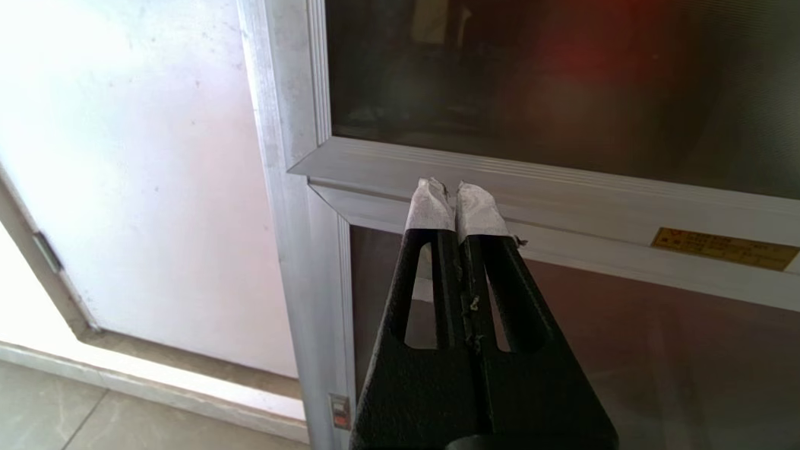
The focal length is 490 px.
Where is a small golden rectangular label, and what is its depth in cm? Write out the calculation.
Pixel: (726, 247)
Opposite edges: (654, 239), (793, 259)
Apparent span = √((793 − 654)² + (259 − 239)²) = 140 px
True span ≈ 8.7 cm
Depth = focal length × true span / apparent span = 490 × 8.7 / 140 = 30.4 cm
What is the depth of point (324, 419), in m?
0.617
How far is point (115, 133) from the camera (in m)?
0.692
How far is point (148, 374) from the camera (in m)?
1.100
